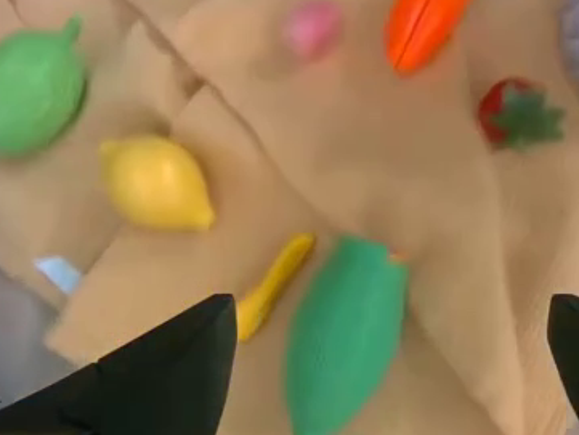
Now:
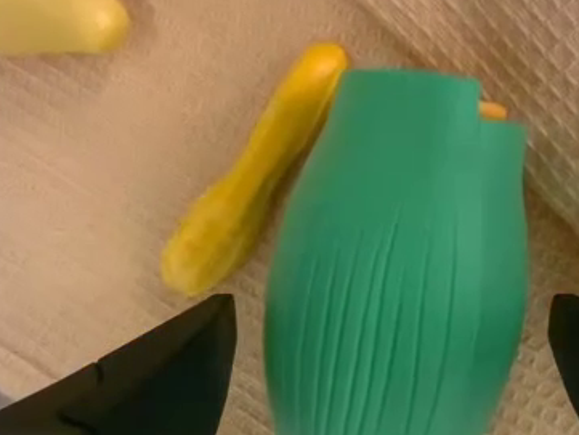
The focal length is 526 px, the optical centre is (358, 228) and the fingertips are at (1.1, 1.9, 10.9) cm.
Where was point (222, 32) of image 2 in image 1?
[254, 226]
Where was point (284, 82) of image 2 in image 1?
[287, 246]
